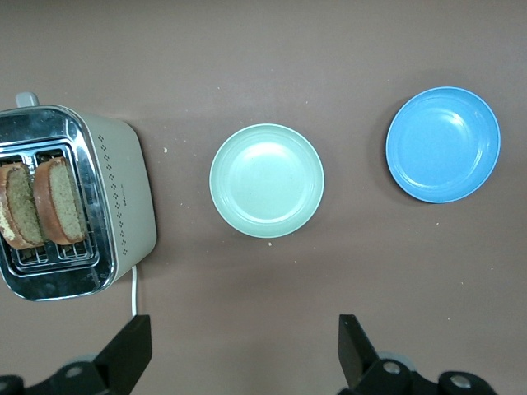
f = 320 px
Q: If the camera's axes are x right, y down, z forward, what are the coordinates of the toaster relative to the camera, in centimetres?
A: (-21.7, -7.2, 41.5)
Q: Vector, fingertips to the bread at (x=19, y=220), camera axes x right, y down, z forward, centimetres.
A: (-27.7, -4.0, 20.4)
